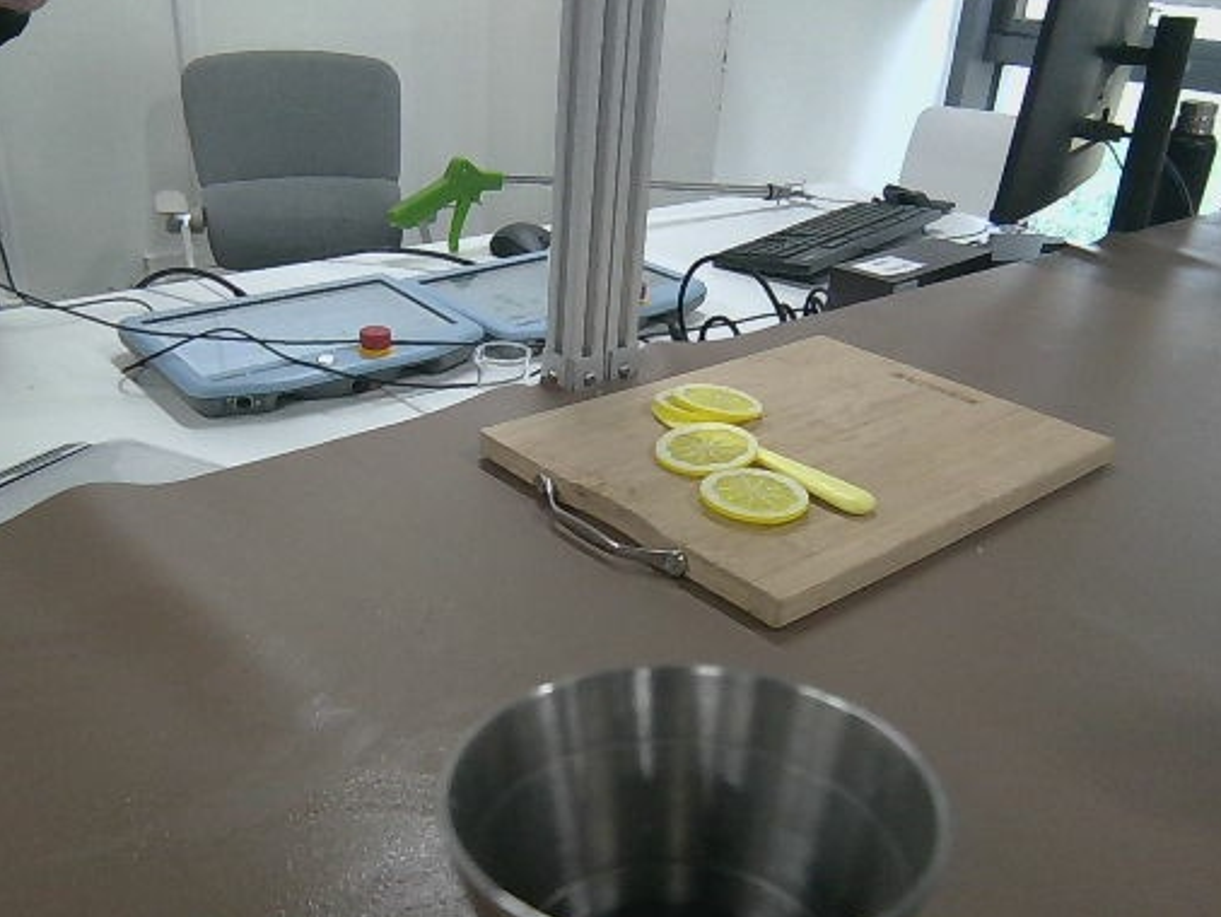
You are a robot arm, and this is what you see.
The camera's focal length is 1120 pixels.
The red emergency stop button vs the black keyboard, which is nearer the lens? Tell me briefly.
The red emergency stop button.
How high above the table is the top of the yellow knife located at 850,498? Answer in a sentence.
It reaches 2.5cm.
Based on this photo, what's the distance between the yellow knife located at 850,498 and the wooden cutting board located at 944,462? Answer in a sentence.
The distance is about 10.2cm.
